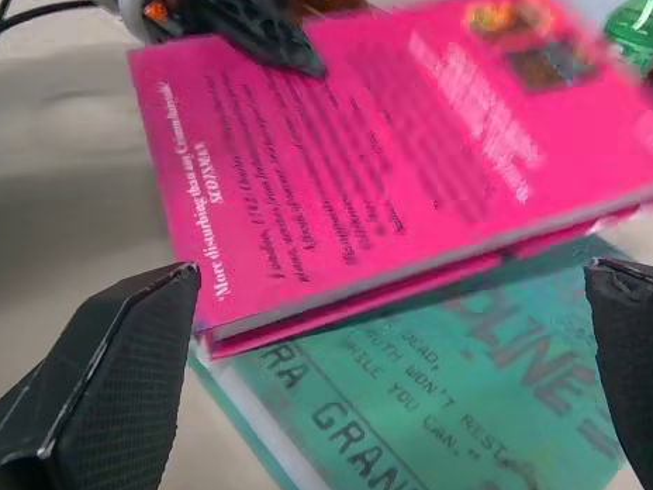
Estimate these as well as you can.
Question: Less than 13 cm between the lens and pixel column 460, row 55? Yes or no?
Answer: no

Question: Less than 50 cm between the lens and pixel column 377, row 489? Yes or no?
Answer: yes

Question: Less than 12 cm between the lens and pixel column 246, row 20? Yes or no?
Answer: no

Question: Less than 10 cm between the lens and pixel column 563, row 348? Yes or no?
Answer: no

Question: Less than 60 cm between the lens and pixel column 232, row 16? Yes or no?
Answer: yes

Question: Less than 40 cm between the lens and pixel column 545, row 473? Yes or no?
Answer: yes

